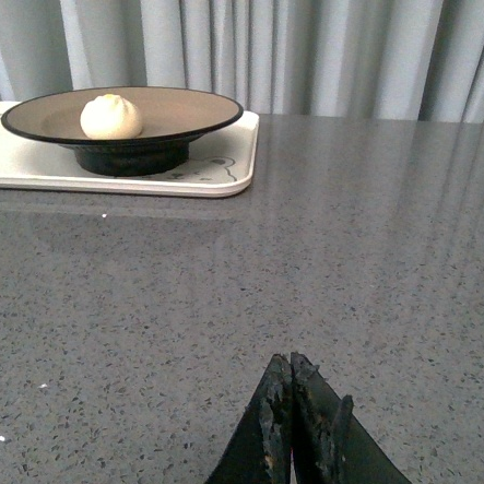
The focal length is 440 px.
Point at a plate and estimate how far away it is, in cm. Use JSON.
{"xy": [178, 115], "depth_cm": 48.0}
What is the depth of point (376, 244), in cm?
31.3
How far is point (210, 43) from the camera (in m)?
0.593
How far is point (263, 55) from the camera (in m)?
0.596
